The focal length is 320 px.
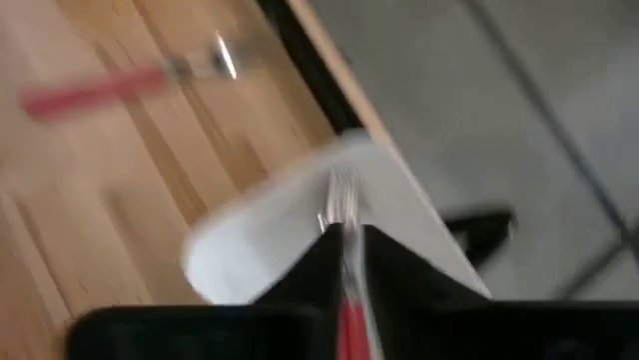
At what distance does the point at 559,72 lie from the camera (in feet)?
5.08

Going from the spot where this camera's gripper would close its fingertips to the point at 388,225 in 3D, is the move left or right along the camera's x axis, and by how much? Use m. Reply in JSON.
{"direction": "right", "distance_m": 0.029}

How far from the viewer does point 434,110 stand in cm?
133.0

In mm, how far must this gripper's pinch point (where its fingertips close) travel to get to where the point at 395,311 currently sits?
39

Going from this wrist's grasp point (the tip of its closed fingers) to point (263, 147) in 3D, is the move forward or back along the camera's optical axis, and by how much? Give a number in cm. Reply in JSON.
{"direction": "forward", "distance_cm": 16.3}

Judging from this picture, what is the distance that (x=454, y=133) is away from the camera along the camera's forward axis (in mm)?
1328

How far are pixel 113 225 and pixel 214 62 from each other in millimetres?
152

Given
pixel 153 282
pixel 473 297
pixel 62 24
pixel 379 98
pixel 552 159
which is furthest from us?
pixel 552 159

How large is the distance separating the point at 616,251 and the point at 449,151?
35.12 inches

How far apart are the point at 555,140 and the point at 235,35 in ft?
5.32

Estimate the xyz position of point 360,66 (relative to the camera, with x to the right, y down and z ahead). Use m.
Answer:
(0.144, -0.455, 1.289)

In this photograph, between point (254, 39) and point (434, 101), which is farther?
point (434, 101)

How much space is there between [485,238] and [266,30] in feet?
0.85

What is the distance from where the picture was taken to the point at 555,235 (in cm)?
134.4

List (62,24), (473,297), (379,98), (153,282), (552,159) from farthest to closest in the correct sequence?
(552,159) > (379,98) > (62,24) > (153,282) > (473,297)

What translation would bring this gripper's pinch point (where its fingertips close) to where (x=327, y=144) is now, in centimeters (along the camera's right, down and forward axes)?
(-0.8, -5.1, 17.8)

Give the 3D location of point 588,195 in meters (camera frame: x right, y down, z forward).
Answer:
(1.179, 0.064, 1.434)

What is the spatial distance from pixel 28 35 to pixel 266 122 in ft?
0.63

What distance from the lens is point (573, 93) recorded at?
5.058 feet

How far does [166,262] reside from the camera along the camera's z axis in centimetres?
23.7

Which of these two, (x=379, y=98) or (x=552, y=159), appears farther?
(x=552, y=159)

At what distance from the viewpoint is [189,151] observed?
0.26 m

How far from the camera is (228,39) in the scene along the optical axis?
286mm

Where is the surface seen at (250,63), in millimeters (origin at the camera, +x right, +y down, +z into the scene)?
(-66, -104, 286)

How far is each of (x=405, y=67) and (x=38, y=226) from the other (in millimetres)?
1338

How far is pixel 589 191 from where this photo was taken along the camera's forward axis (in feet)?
4.72

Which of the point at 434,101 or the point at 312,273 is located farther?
the point at 434,101
